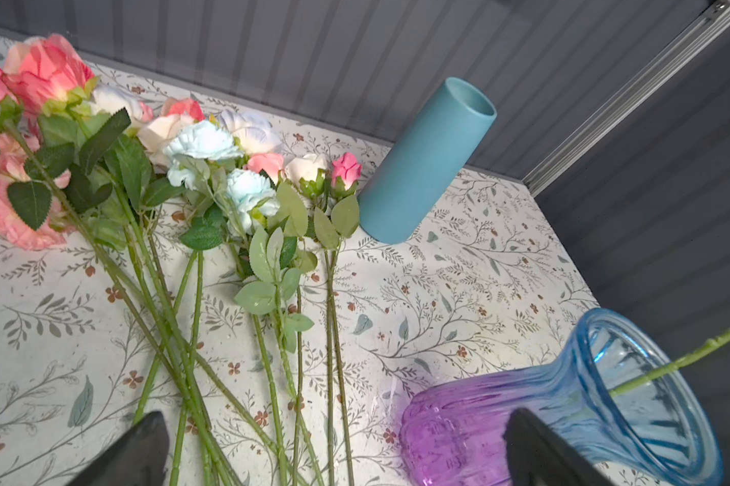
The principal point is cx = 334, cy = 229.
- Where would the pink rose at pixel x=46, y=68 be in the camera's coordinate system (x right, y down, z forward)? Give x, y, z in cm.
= (-26.1, -13.8, 30.7)
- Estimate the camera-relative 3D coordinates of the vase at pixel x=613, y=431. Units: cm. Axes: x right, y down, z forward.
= (15.3, 10.2, 18.9)
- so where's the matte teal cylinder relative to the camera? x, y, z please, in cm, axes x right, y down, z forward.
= (11.4, -9.3, 40.6)
